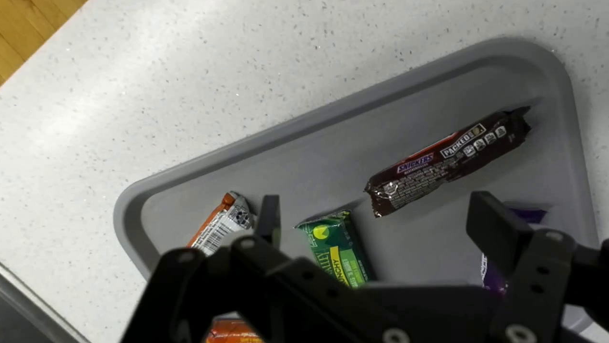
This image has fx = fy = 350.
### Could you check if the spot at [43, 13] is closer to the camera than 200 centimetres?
Yes.

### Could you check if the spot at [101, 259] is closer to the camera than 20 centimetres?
No.

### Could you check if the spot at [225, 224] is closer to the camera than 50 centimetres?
Yes.

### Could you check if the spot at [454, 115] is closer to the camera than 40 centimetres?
Yes.

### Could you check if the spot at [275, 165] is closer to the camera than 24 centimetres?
No.

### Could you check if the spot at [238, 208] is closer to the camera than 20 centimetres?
No.

